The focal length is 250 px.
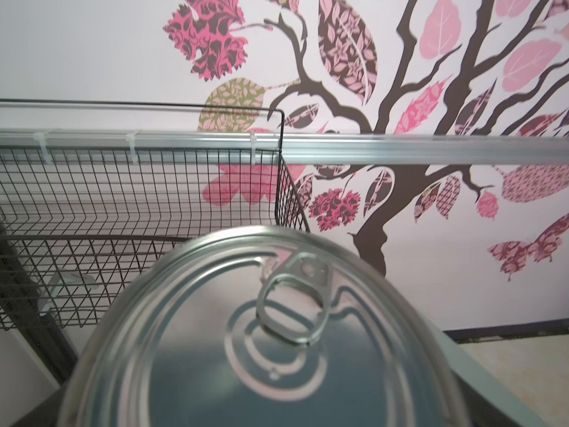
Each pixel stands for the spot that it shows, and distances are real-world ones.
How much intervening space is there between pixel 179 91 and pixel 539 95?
0.47 metres

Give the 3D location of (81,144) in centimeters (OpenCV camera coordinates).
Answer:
(-22.4, -7.1, 25.0)

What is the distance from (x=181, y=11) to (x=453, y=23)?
0.970ft

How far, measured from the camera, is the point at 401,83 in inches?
12.31

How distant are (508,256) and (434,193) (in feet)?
0.93

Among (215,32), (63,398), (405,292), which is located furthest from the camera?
(405,292)

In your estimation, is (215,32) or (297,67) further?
(297,67)

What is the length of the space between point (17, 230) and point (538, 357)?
98.8 cm

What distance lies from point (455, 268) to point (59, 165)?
69.7cm

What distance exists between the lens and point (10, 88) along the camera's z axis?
22.2 cm

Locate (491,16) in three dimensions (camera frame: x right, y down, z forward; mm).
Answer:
(231, -207, 289)

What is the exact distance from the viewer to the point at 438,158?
0.34 meters

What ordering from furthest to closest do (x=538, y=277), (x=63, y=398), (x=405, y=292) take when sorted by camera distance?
(x=538, y=277) > (x=405, y=292) > (x=63, y=398)

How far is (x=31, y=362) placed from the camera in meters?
0.39

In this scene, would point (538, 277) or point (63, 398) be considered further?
point (538, 277)

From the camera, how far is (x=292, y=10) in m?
0.24

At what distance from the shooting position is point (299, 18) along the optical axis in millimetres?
250

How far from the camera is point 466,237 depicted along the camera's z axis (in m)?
0.51

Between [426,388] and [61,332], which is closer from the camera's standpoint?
[426,388]

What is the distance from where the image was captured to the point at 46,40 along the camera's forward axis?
0.688 feet

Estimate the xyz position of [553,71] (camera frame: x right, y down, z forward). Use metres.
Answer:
(0.346, -0.173, 0.344)

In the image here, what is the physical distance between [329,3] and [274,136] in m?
0.14

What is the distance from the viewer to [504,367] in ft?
1.88
